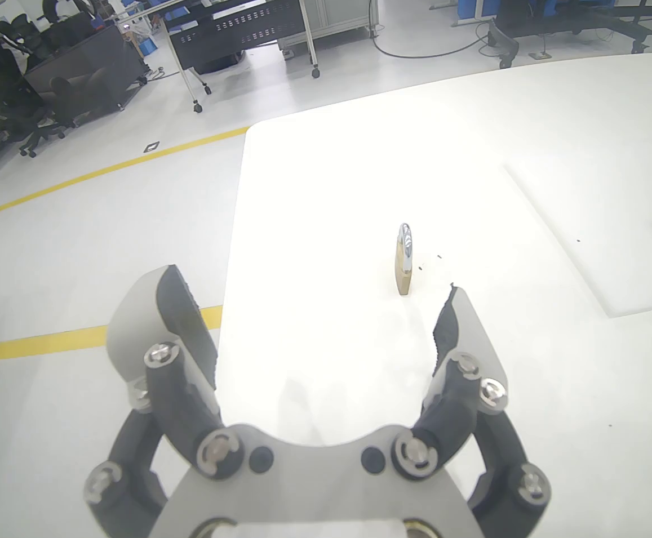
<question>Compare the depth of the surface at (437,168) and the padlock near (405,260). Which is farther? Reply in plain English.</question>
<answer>Of the two, the surface at (437,168) and the padlock near (405,260), the farther is the surface at (437,168).</answer>
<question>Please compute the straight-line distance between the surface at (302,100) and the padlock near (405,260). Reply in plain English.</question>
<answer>The vector from the surface at (302,100) to the padlock near (405,260) has a length of 233.9cm.</answer>
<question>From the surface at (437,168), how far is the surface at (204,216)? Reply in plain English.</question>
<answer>Between the surface at (437,168) and the surface at (204,216), the distance is 143.8cm.</answer>
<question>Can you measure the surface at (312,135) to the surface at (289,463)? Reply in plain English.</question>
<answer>As the crow flies, the surface at (312,135) to the surface at (289,463) is 43.9cm.</answer>
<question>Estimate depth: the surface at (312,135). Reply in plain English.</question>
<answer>The estimated depth of the surface at (312,135) from the camera is 41.9cm.</answer>
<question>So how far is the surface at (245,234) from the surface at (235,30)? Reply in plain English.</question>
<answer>The straight-line distance between the surface at (245,234) and the surface at (235,30) is 271.2cm.</answer>
